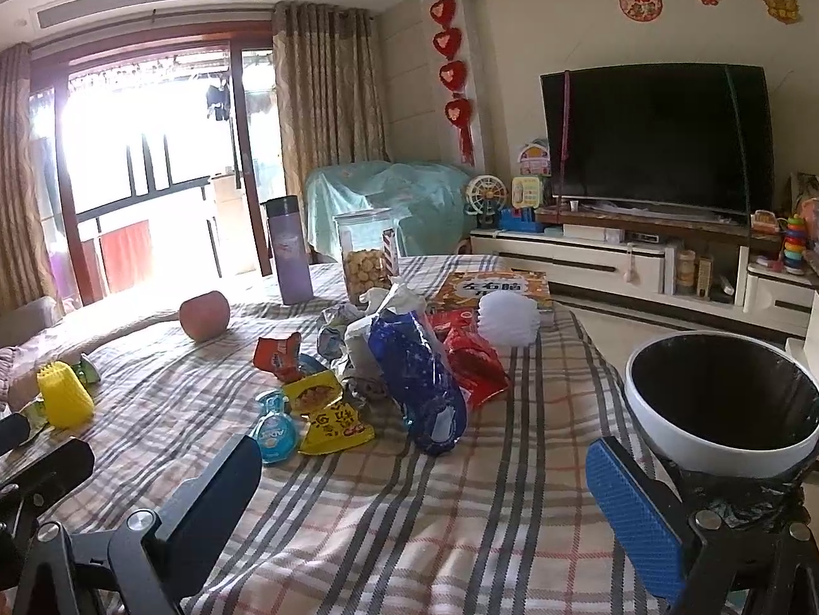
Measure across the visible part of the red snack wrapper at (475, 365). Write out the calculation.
Real span ≈ 6.8 cm
Edges: (458, 327), (491, 399)
Span in pixels = √((491 - 458)² + (399 - 327)²) = 79 px
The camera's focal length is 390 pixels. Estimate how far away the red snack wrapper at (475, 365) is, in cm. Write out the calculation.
Depth = focal length × real span / span in pixels = 390 × 6.8 / 79 = 33.6 cm
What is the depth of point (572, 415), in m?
0.279
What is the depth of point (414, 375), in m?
0.269
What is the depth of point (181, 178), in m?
2.767
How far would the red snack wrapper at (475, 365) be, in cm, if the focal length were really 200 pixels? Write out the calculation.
Depth = focal length × real span / span in pixels = 200 × 6.8 / 79 = 17.2 cm
